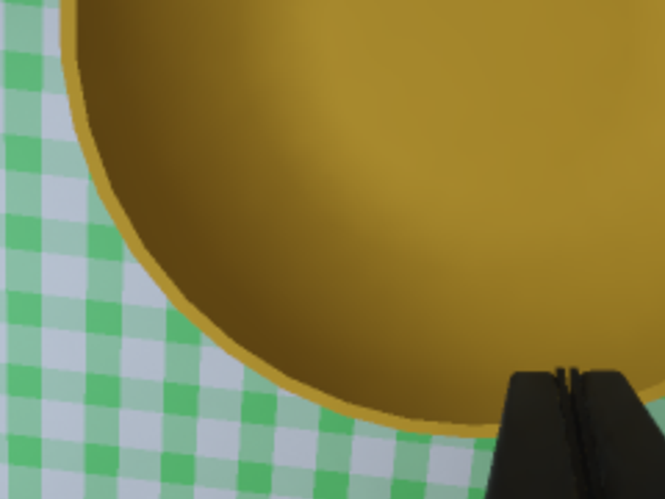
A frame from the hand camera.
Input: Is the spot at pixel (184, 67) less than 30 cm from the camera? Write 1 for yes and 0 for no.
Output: 1
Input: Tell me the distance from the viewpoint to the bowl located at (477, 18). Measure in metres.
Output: 0.197 m
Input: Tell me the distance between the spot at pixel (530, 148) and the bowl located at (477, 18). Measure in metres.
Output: 0.031 m
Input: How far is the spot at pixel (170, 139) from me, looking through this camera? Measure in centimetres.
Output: 20.2 cm
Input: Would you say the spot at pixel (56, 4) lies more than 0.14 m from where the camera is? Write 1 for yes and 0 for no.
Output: 1
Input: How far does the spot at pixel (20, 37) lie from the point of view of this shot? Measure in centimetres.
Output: 22.0 cm
